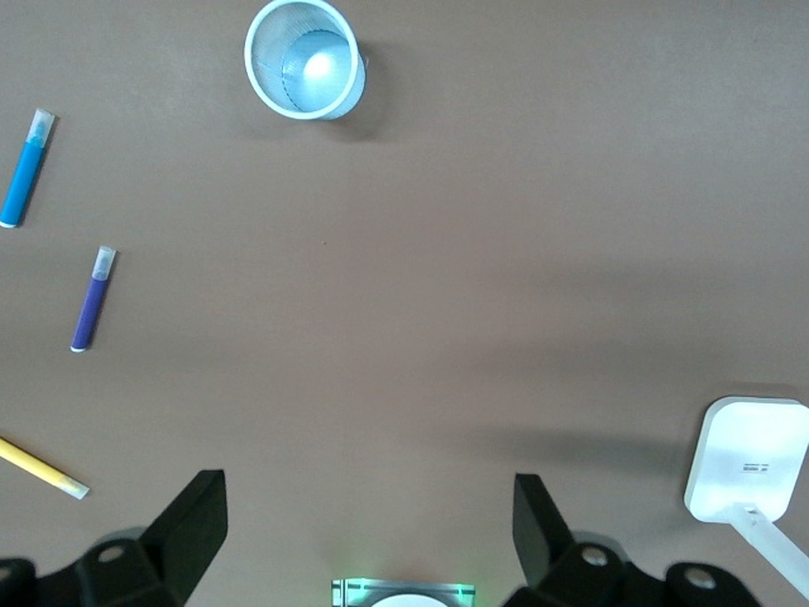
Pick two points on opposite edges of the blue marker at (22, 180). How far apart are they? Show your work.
True size ≈ 13.0 cm
Edge pixels: (6, 226), (46, 112)
Apparent size = √((46 - 6)² + (226 - 112)²) = 121 px
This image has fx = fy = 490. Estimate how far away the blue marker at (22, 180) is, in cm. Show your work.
Depth = focal length · true size / apparent size = 490 · 13.0 / 121 = 52.6 cm
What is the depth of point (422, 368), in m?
0.563
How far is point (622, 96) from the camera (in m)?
0.473
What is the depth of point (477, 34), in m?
0.461
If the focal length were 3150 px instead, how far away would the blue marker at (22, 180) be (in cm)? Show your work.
Depth = focal length · true size / apparent size = 3150 · 13.0 / 121 = 338.4 cm
